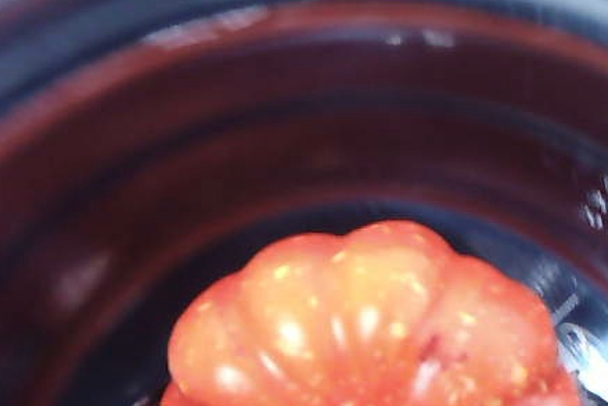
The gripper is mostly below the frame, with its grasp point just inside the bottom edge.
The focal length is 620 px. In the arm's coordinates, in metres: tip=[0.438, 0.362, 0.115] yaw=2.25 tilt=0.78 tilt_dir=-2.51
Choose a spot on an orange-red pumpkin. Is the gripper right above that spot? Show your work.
Orange-red pumpkin: pixel (370, 405)
Spot straight below the gripper: (366, 397)
Offset right in the image ≈ -0.001 m
Offset up in the image ≈ -0.008 m
Image right, in the arm's axes = (cos(yaw), sin(yaw)) = (cos(2.25), sin(2.25)) = (-0.628, 0.778)
Image up, in the arm's axes = (-sin(yaw), cos(yaw)) = (-0.778, -0.628)
Move = offset right × image right + offset up × image up = -0.001 × (-0.628, 0.778) + (-0.008) × (-0.778, -0.628) = (0.007, 0.004) m
New position = tip + move = (0.438, 0.362) + (0.007, 0.004) = (0.445, 0.366) m
Length of the move = √(0.007² + 0.004²) = 0.008 m
Lined up (within 0.02 m)? 0.008 < 0.02, so yes
